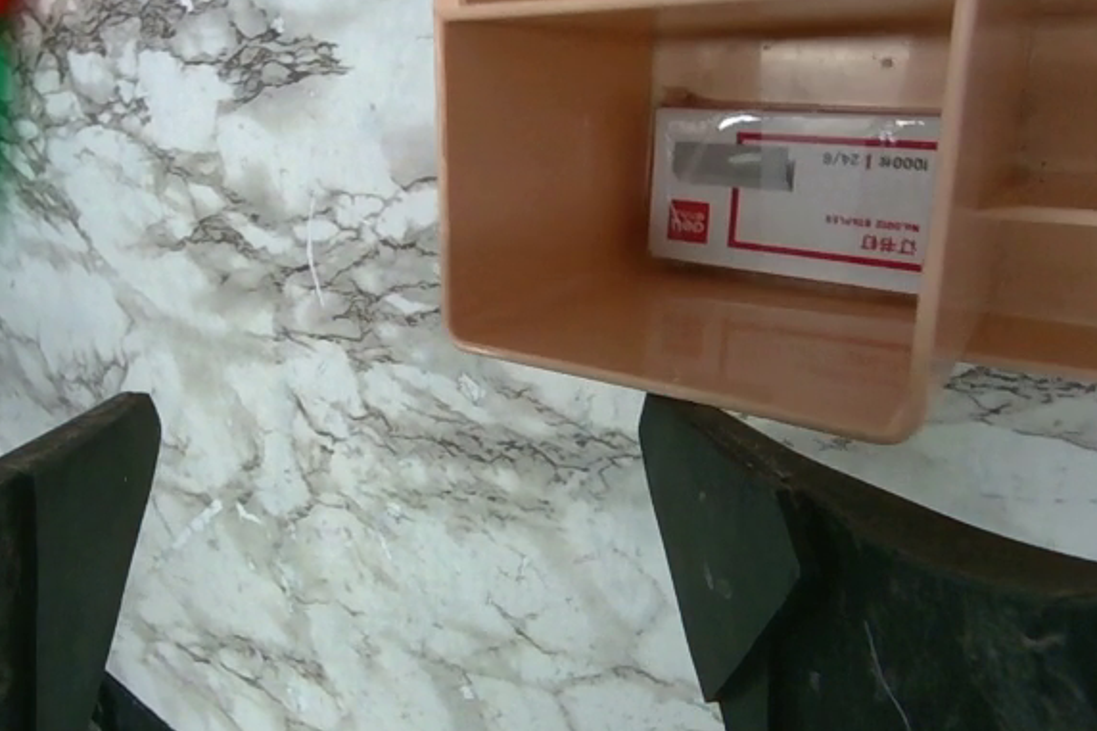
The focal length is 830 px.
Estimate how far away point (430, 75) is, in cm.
26.2
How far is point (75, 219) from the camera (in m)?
0.422
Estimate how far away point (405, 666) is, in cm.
33.3
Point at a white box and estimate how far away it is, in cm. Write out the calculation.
Location: (791, 190)
Endpoints: (786, 275), (799, 114)
Size in the image = √((799 - 786)² + (275 - 114)²) = 162 px
Actual size ≈ 3.6 cm
Depth = focal length · actual size / size in the image = 830 · 3.6 / 162 = 18.4 cm
